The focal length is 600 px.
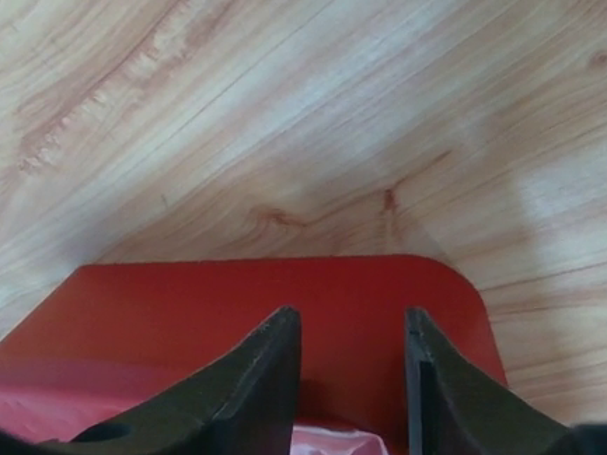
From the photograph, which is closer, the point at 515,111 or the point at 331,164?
the point at 515,111

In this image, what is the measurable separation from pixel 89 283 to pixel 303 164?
0.365ft

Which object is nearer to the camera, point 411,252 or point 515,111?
point 515,111

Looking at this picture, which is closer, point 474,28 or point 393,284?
point 474,28

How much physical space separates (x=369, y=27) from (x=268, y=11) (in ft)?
0.085

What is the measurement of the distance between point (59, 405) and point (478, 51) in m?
0.152

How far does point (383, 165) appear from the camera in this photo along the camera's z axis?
0.531 ft

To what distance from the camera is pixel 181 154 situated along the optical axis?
193 mm

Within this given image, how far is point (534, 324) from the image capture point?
173 mm

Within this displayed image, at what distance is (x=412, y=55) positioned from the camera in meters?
0.139

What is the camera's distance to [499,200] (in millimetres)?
152

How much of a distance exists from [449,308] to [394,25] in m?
0.076

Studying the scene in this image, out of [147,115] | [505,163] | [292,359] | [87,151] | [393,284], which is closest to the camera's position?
[292,359]

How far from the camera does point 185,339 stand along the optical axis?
0.600ft

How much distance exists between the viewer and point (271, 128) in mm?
171

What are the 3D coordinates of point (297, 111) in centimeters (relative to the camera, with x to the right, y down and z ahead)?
(-0.1, -3.1, 16.3)

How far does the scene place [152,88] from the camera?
18.1 centimetres

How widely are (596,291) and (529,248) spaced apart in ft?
0.073

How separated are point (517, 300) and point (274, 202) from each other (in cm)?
7.9

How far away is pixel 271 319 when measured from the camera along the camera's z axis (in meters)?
0.132

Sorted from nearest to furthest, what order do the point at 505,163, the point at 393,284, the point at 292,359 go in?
the point at 292,359 < the point at 505,163 < the point at 393,284

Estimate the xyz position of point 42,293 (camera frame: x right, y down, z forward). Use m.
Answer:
(-0.118, 0.030, 0.291)

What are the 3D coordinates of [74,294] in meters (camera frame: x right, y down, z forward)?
(-0.084, 0.025, 0.235)
